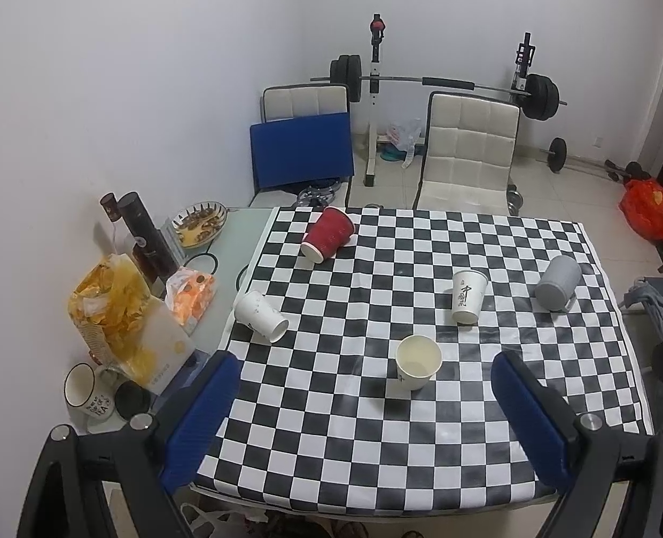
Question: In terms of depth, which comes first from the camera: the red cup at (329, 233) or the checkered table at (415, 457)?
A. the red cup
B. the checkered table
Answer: B.

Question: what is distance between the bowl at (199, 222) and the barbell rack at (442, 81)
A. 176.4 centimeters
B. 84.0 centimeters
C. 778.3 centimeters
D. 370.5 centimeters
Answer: A.

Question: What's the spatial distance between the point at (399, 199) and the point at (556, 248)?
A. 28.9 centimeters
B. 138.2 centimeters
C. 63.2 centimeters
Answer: B.

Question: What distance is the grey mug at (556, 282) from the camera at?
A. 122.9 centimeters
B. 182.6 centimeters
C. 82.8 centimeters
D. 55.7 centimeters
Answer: D.

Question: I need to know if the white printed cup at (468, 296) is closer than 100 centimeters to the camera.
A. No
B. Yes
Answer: B.

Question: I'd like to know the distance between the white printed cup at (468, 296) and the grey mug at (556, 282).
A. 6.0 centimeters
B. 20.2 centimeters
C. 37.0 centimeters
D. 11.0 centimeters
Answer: B.

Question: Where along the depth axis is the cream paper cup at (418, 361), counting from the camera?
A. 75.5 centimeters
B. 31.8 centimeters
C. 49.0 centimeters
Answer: C.

